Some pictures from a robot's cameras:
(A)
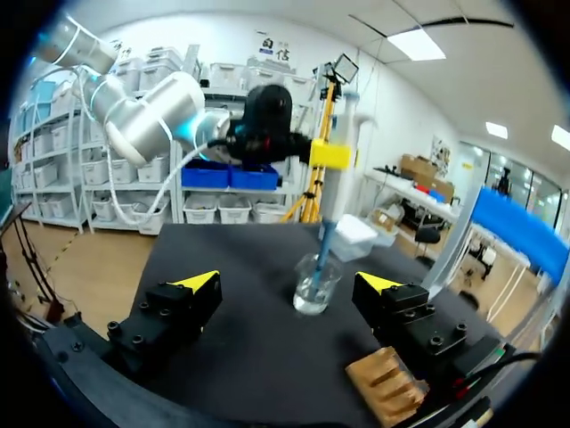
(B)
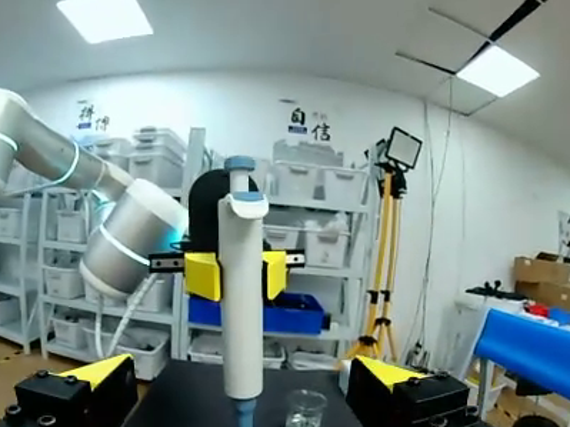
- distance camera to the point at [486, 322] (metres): 0.35
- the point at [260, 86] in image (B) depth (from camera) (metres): 2.53
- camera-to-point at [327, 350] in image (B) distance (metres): 2.26
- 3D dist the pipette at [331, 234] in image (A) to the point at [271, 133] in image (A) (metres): 0.14
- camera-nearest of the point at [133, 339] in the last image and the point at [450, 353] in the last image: point at [133, 339] in the last image
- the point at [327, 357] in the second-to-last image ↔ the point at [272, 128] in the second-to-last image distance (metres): 0.32
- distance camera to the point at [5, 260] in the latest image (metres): 2.04
